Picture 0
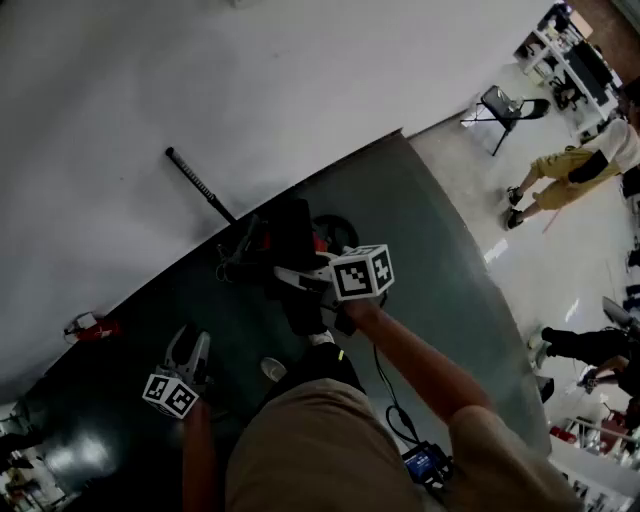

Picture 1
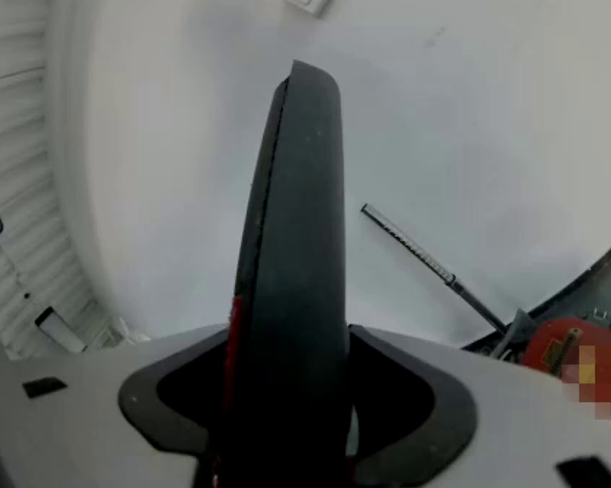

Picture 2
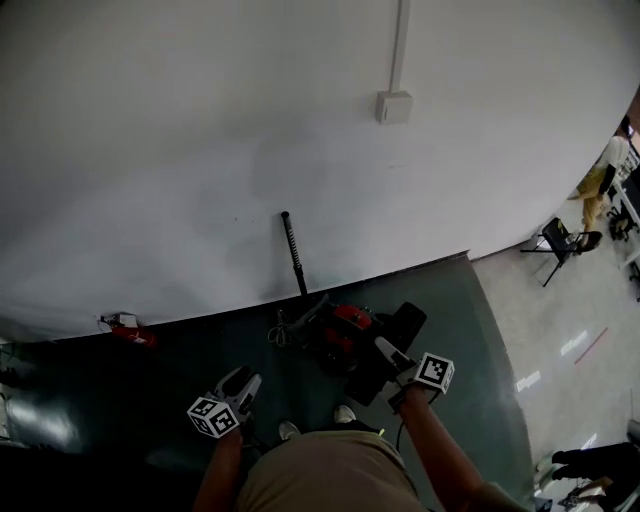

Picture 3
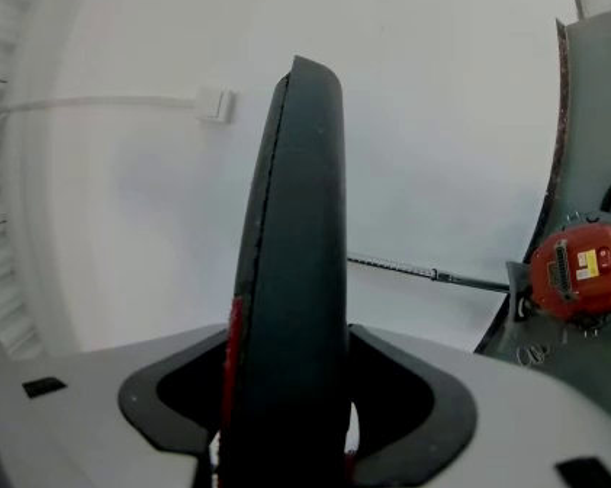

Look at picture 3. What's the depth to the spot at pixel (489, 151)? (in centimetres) The distance between the camera and the spot at pixel (489, 151) comes out to 57.8 cm.
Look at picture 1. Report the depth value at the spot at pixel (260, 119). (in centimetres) The spot at pixel (260, 119) is at a depth of 51.9 cm.
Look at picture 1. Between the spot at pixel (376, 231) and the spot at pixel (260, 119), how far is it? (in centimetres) In the real scene, the spot at pixel (260, 119) and the spot at pixel (376, 231) are separated by 45.9 cm, point to point.
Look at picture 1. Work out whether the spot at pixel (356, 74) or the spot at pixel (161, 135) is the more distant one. Depth comparison of the spot at pixel (356, 74) and the spot at pixel (161, 135): the farther is the spot at pixel (161, 135).
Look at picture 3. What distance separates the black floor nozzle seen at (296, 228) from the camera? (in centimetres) In camera coordinates, the black floor nozzle seen at (296, 228) has a depth of 9.9 cm.
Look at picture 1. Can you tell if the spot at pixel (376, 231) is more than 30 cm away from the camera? yes
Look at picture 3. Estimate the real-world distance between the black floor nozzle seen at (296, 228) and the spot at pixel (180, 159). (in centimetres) The distance from the black floor nozzle seen at (296, 228) to the spot at pixel (180, 159) is 64.1 cm.
